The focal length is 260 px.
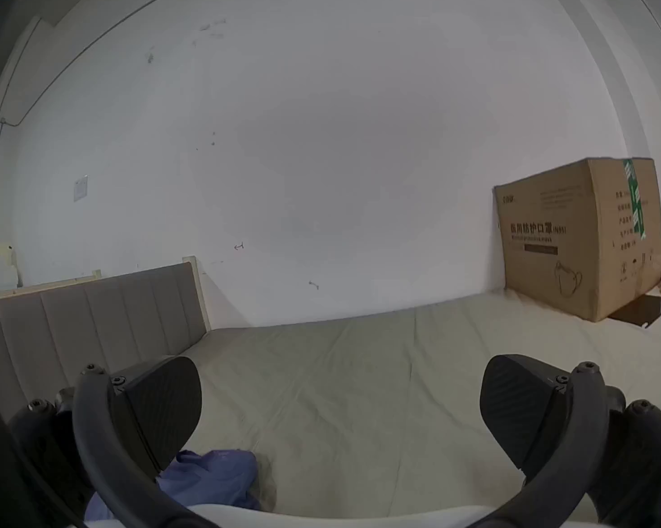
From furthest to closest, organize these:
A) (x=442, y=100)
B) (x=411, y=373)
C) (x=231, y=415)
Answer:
(x=442, y=100) → (x=411, y=373) → (x=231, y=415)

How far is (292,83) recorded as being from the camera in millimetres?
1045

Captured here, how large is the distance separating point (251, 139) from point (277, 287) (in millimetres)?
725

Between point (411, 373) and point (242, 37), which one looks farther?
point (242, 37)

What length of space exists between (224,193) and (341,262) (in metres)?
0.662

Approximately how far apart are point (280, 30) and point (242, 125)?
2.102 ft

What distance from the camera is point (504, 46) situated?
0.870m

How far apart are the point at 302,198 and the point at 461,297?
885mm

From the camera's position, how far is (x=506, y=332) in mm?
652

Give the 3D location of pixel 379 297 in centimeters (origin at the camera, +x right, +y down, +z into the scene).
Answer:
(22.0, 15.7, 114.2)

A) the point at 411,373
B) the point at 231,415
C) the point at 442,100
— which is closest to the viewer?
the point at 231,415

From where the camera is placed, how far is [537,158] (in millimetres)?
968

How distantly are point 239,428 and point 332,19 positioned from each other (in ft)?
5.886

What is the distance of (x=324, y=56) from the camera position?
3.315 feet

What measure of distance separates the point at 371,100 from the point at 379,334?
103.2 cm

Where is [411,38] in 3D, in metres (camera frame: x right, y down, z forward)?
(0.425, -1.190, 0.946)

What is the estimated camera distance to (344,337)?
0.926 m

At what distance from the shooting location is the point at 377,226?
110.4 cm

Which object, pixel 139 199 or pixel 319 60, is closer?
pixel 319 60

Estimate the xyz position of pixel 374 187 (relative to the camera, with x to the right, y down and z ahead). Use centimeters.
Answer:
(19.6, -33.9, 108.2)

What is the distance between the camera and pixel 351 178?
108.6 cm

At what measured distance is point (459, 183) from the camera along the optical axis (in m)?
1.042

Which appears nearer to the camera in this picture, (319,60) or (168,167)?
(319,60)
